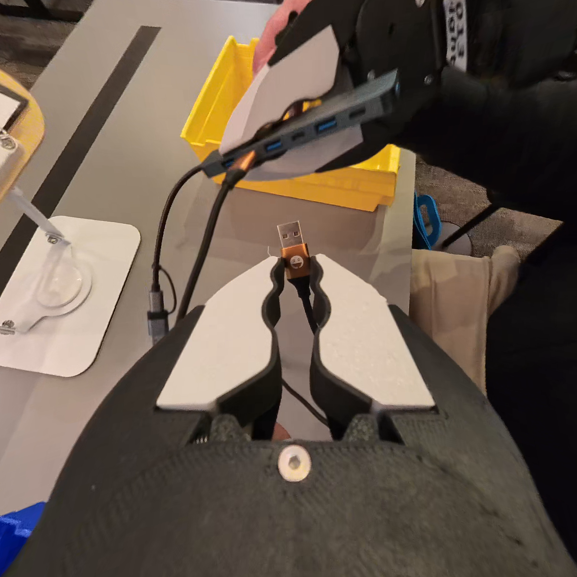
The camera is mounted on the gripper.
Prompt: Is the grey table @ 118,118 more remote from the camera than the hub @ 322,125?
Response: yes

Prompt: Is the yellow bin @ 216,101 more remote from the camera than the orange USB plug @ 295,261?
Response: yes

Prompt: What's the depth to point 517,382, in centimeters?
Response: 29.4cm

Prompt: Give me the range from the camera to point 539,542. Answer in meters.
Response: 0.043m

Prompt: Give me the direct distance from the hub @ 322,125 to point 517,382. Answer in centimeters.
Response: 34.7cm

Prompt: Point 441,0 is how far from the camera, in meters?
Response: 0.139m

